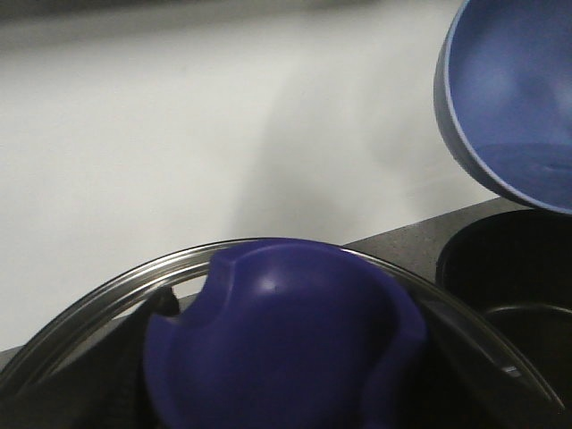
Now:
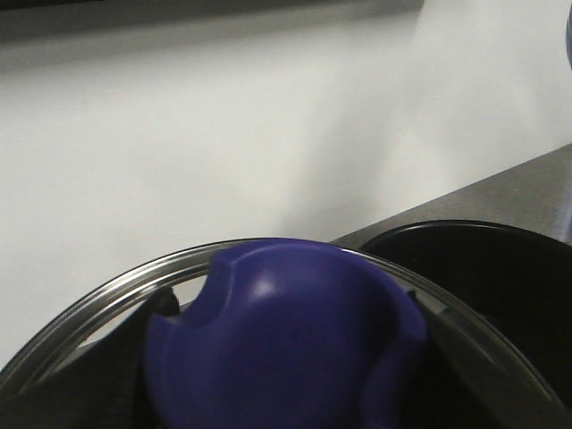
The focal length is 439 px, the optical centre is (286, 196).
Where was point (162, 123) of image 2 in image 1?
[255, 93]
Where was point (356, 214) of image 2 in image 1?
[440, 198]
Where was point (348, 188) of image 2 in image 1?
[435, 169]
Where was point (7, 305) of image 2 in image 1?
[107, 256]
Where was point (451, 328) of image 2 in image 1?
on the gripper
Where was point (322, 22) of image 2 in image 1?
out of view
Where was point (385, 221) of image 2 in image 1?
[471, 207]
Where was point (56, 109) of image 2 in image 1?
[161, 75]
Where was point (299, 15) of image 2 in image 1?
out of view
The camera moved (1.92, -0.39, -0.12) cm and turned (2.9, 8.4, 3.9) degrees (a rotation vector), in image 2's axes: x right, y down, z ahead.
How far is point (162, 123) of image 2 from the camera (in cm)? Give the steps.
Same point in image 1: (255, 93)
Lens distortion: small
Without the rotation = (255, 93) rotated by (-2.9, -8.4, -3.9) degrees = (184, 119)
Disparity in x = 184 − 162 = 22 px
Pixels from centre = 184 − 286 = -102 px
Depth = (focal length × move right − pixels from centre × move ahead) ÷ disparity = (439 × 1.92 − (-102) × (-0.12)) ÷ 22 = (842.88 − 12.24) ÷ 22 = 830.64 ÷ 22 = 37.8 cm
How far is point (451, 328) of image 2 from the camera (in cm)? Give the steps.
Same point in image 1: it moves with the camera, so can't triangulate
Depth by eye ≈ 8.9 cm
